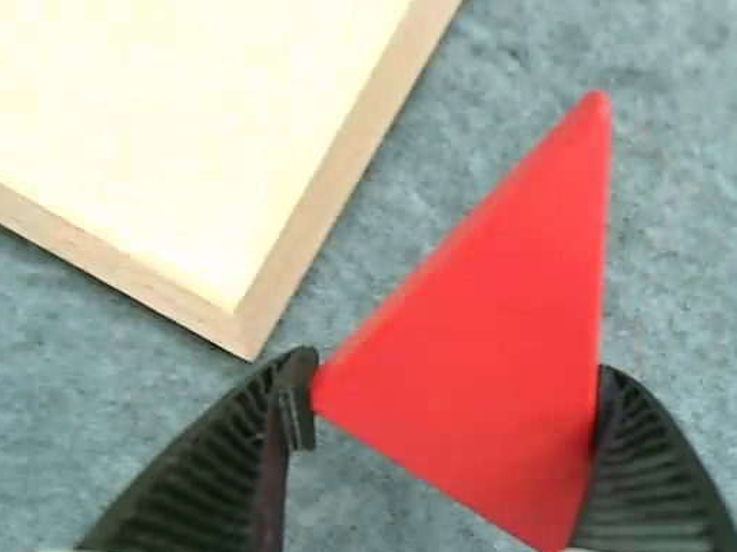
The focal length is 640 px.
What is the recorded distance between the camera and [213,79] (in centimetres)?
15.8

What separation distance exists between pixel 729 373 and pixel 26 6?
205mm

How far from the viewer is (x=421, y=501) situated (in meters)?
0.187

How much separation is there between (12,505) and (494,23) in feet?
0.601

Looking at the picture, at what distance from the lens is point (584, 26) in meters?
0.158

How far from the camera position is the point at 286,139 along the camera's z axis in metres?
0.161

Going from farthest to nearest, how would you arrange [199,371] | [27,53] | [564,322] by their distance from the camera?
[199,371], [27,53], [564,322]

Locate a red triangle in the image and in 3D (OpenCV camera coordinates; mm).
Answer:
[497, 349], at (21, 12, 103)

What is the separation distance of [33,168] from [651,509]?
6.06 inches

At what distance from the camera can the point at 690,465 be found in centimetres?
9.0

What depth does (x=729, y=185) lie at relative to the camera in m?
0.167

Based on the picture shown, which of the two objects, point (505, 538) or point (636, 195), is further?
point (505, 538)

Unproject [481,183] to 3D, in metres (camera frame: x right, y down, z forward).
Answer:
(0.030, -0.024, 0.167)

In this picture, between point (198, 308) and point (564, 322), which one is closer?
point (564, 322)

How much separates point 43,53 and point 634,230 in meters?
0.155

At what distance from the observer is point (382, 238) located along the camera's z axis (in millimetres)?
170

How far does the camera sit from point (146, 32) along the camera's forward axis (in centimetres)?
15.6

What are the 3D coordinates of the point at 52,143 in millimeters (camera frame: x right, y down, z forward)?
(-78, -33, 162)
